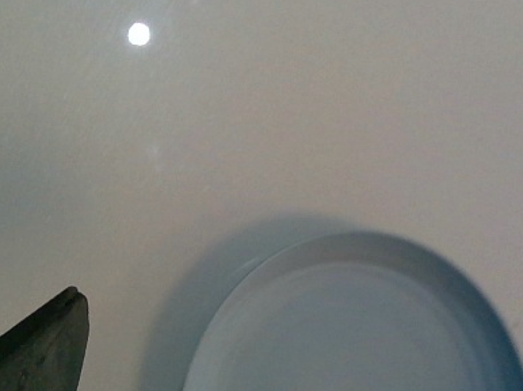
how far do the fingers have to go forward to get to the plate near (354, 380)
0.130 m
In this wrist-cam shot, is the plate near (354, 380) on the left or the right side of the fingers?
right
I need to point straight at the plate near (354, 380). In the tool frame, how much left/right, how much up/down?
right: 0.044 m, down: 0.166 m
